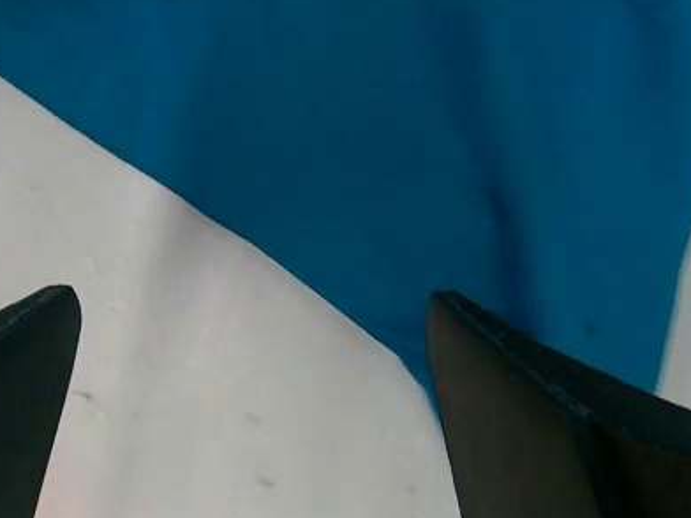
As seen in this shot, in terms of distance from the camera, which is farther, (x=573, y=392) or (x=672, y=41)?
(x=672, y=41)

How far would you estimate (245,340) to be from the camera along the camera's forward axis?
28.7 centimetres

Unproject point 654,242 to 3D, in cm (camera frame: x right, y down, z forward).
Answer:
(11.8, -0.7, 27.7)

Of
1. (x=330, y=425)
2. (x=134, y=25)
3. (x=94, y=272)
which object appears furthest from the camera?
(x=330, y=425)

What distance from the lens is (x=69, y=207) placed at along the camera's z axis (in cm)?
27.1

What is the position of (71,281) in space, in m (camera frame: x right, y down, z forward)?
(-0.114, 0.009, 0.278)

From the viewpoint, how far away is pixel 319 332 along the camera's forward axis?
0.947ft

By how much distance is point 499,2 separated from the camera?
0.257 metres

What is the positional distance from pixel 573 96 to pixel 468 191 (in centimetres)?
5.2

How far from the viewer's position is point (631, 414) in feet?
0.275

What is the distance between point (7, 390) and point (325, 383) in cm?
19.2

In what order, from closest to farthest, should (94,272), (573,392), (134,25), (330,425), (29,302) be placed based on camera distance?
(573,392), (29,302), (134,25), (94,272), (330,425)

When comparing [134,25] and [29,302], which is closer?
[29,302]

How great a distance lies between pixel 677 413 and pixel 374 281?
19.5 cm

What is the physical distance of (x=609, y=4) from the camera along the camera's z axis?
0.833 ft

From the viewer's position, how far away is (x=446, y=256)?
0.907 feet

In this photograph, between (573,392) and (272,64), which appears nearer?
(573,392)

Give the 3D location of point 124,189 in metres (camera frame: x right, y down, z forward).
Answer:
(-0.089, -0.028, 0.271)

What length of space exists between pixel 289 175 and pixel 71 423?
144mm

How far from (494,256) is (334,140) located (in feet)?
0.253

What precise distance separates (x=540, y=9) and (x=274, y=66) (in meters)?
0.100

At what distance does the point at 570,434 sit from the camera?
82 mm

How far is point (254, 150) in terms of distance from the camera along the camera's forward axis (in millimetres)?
268
